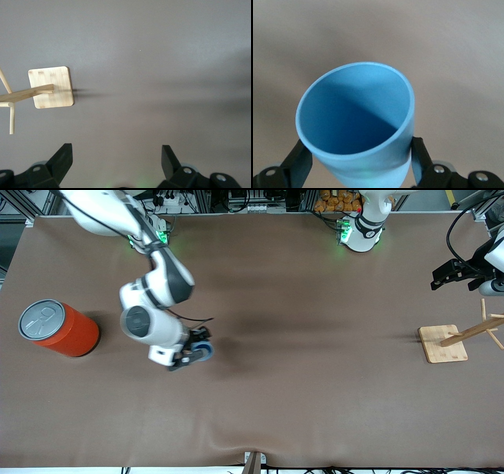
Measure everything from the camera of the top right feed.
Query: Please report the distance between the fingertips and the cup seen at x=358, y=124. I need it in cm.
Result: 2.6
